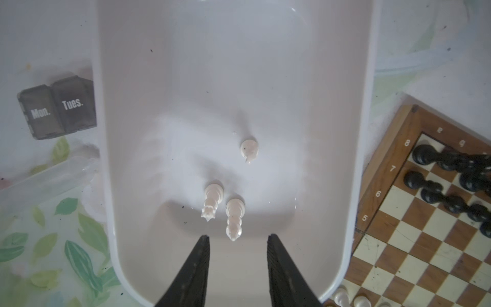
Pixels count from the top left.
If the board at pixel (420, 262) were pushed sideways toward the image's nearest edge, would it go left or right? right
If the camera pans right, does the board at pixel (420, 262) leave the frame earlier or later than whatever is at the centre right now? later
